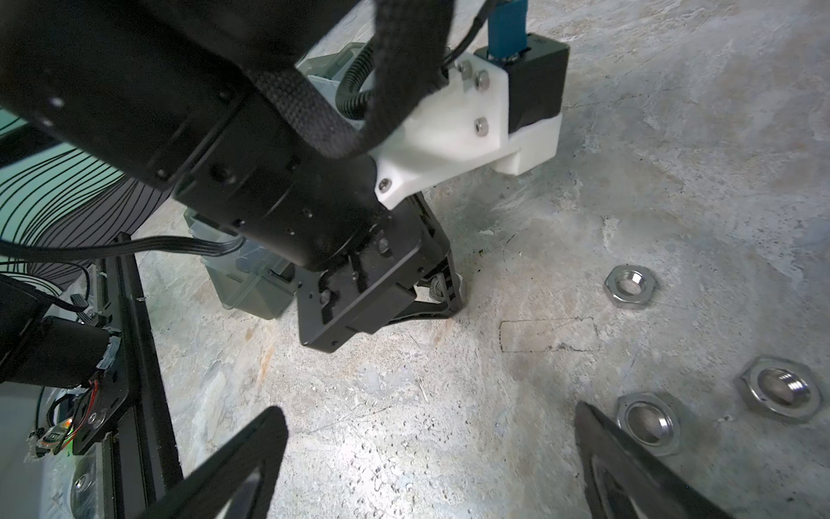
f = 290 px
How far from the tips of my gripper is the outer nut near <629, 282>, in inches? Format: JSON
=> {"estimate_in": 5.7}
